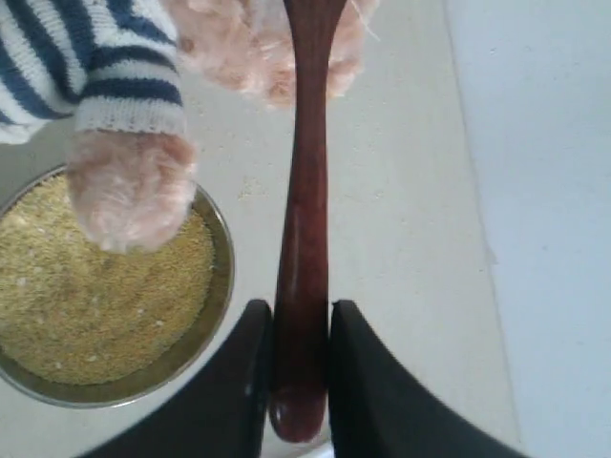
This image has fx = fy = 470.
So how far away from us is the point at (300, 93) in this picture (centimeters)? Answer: 11.8 centimeters
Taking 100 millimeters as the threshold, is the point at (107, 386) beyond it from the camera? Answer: yep
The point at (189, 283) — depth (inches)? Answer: 11.9 inches
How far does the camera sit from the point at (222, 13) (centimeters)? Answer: 17.9 centimeters
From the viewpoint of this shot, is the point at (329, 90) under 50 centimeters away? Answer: yep
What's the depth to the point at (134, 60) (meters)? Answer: 0.182 meters
